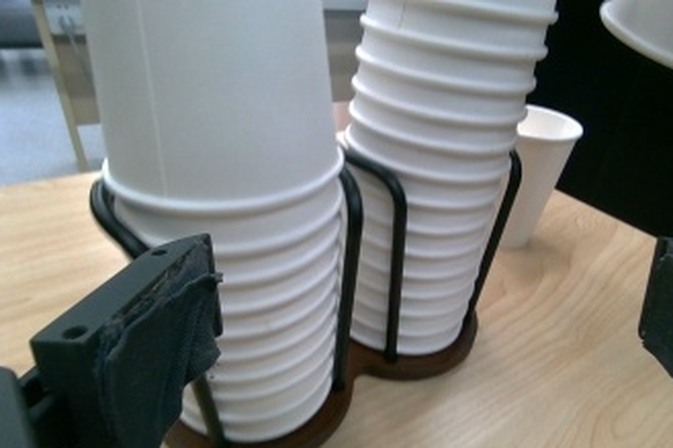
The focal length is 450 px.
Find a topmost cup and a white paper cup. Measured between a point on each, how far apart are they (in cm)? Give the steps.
Topmost cup: at (213, 84), depth ~ 12.5 cm
White paper cup: at (545, 119), depth ~ 39.1 cm
Gap in the image plane ~ 20.1 cm
Depth gap = 39.1 - 12.5 = 26.6 cm
Straight-line distance = sqrt(gap in the image plane**2 + depth gap**2) = sqrt(20.1**2 + 26.6**2) = 33.3 cm
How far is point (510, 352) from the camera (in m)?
0.29
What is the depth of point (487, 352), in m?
0.29
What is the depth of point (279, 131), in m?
0.14
